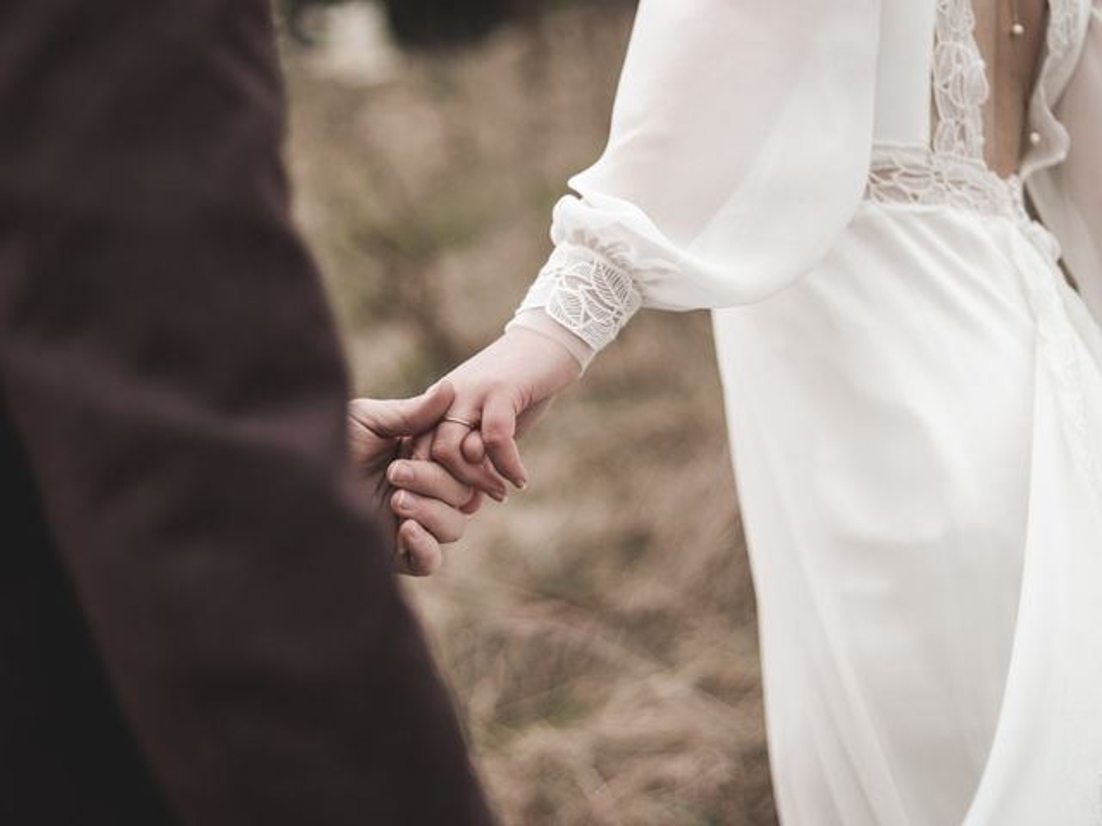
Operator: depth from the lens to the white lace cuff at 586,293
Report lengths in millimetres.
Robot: 1150
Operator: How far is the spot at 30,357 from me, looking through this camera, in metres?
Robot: 0.71
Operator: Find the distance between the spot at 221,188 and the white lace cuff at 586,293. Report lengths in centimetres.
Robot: 46
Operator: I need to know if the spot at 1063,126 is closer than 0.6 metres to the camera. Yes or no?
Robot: no
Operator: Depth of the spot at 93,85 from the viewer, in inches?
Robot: 28
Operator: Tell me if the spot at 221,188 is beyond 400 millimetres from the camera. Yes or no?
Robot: yes
